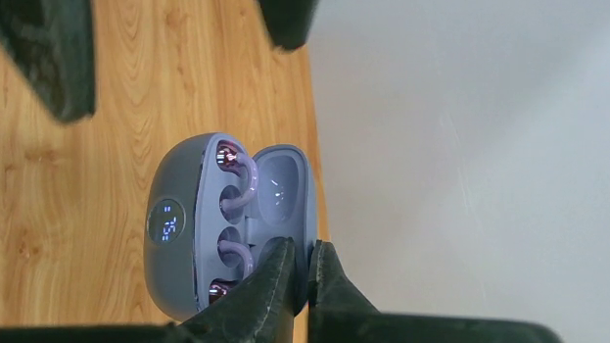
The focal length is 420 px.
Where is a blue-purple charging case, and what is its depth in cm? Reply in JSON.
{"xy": [188, 223], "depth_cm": 12.8}
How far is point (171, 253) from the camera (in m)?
0.129
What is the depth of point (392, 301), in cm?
61.3
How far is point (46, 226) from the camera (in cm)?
38.8
